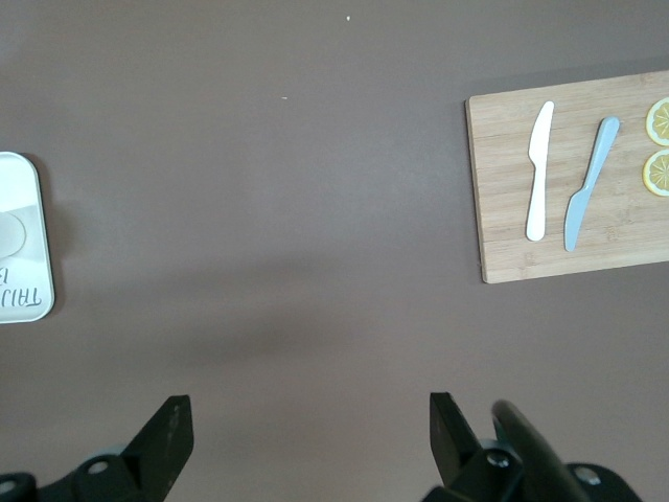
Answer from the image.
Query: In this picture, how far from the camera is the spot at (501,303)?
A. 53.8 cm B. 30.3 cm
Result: A
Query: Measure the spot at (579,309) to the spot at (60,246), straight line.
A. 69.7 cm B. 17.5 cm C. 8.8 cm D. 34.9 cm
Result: A
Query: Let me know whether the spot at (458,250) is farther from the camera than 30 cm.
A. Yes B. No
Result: A
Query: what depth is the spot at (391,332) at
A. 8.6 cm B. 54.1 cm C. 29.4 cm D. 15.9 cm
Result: B
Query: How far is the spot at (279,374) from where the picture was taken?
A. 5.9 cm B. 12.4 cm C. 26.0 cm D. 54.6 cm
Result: D
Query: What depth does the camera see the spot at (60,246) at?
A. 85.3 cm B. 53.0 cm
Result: B
